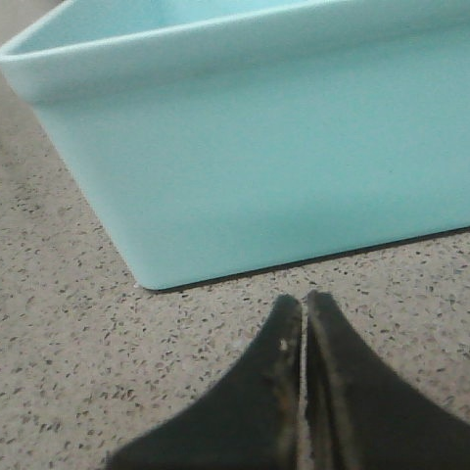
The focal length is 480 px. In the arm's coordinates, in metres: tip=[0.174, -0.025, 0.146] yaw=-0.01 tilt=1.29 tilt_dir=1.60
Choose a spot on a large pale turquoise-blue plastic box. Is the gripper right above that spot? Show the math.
Large pale turquoise-blue plastic box: at (235, 136)
Where the gripper would land: (309, 441)
Offset right in the image: about -0.019 m
Offset up in the image: about 0.066 m
Image right, in the arm's axes = (cos(yaw), sin(yaw)) = (cos(-0.01), sin(-0.01)) = (1.000, -0.010)
Image up, in the arm's axes = (-sin(yaw), cos(yaw)) = (0.010, 1.000)
Move = offset right * image right + offset up * image up = -0.019 * (1.000, -0.010) + 0.066 * (0.010, 1.000) = (-0.018, 0.066) m
Goal = tip + move = (0.174, -0.025) + (-0.018, 0.066) = (0.156, 0.041) m
Distance to move = sqrt((-0.018)^2 + 0.066^2) = 0.068 m
Lined up (within 0.02 m)? 0.068 >= 0.02, so no
